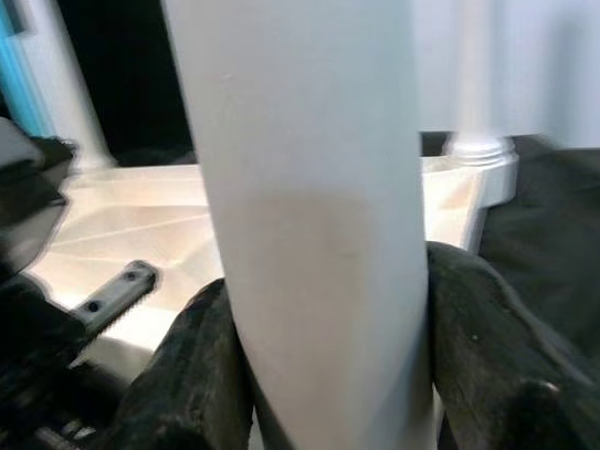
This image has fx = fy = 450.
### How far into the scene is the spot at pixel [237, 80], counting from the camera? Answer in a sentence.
From where the picture was taken, the spot at pixel [237, 80] is about 2.4 inches away.

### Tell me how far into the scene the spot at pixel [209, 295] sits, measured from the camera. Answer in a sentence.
From where the picture was taken, the spot at pixel [209, 295] is about 3.2 inches away.

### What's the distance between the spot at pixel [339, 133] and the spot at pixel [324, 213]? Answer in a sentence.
The real-world distance between the spot at pixel [339, 133] and the spot at pixel [324, 213] is approximately 0.4 inches.

